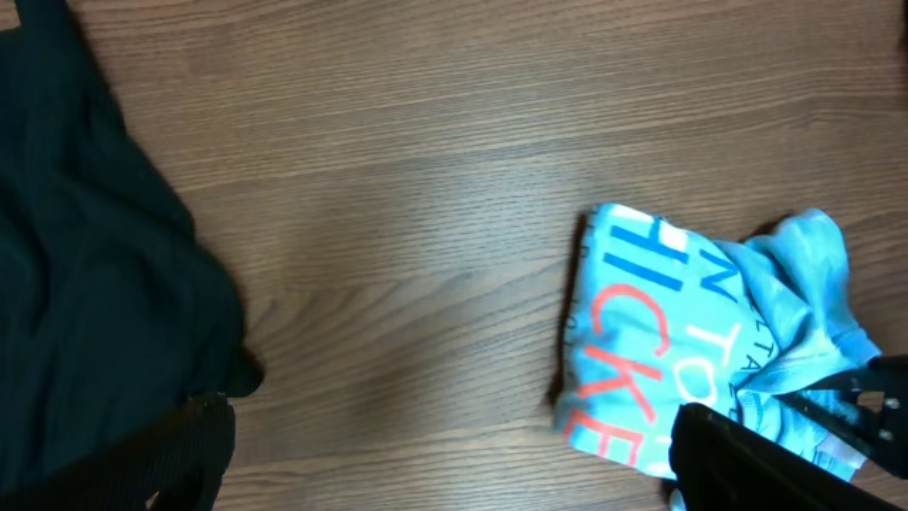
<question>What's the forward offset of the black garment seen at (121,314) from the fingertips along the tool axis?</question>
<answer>Close to 18.8 cm.</answer>
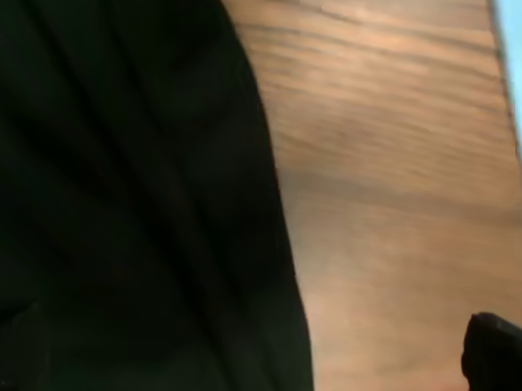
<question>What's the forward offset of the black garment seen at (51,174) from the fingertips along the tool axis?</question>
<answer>Close to 10.3 cm.</answer>
